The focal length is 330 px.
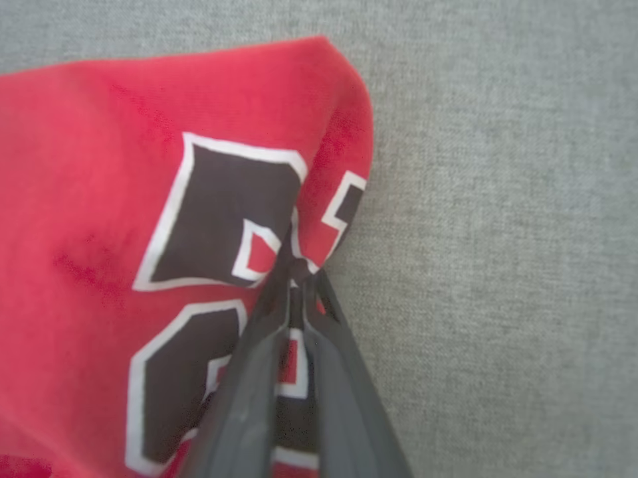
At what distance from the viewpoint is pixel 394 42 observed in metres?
0.108

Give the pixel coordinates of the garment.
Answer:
[48, 220]

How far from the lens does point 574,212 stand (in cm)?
9.6

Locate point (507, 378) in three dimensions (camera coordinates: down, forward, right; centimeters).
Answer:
(4.0, 9.3, 5.5)

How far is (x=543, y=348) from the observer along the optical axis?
0.093 meters

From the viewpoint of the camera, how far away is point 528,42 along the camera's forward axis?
0.342 feet

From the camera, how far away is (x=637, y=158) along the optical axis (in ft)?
0.318

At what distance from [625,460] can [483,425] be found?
0.042m

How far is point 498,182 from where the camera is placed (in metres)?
0.099

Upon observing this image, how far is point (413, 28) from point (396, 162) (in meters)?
0.044

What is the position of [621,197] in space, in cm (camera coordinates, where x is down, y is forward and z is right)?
(-1.2, 9.6, 8.8)

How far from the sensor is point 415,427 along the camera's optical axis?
93 millimetres

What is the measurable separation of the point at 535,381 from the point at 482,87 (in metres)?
0.089

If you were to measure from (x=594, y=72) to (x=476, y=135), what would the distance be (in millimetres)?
40

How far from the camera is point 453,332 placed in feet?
0.313
